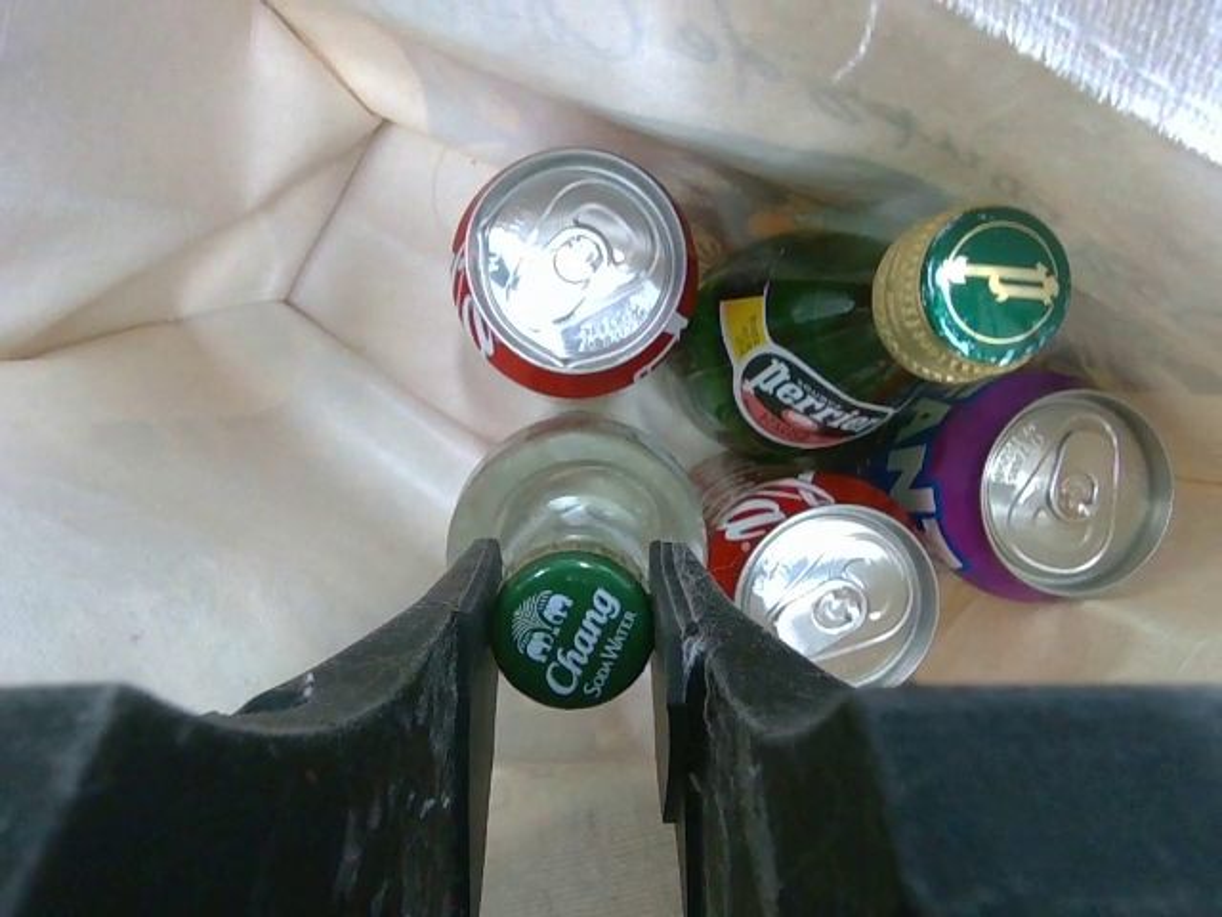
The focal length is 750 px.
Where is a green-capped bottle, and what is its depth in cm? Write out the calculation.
Pixel: (816, 335)
Edges: (851, 234), (889, 415)
Apparent size = sqrt((889 - 851)^2 + (415 - 234)^2) = 185 px
True size ≈ 4.4 cm
Depth = focal length * true size / apparent size = 750 * 4.4 / 185 = 17.8 cm
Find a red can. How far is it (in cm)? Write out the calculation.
Pixel: (575, 256)
Edges: (574, 149), (574, 396)
Apparent size = 396 - 149 = 247 px
True size ≈ 6.0 cm
Depth = focal length * true size / apparent size = 750 * 6.0 / 247 = 18.2 cm
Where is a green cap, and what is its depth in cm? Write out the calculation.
Pixel: (569, 631)
Edges: (491, 629), (652, 629)
Apparent size = 652 - 491 = 161 px
True size ≈ 2.1 cm
Depth = focal length * true size / apparent size = 750 * 2.1 / 161 = 9.8 cm
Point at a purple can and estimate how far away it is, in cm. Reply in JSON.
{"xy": [930, 459], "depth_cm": 20.9}
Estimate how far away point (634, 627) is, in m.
0.098
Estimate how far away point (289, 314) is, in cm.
28.5
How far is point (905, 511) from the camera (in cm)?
21.6
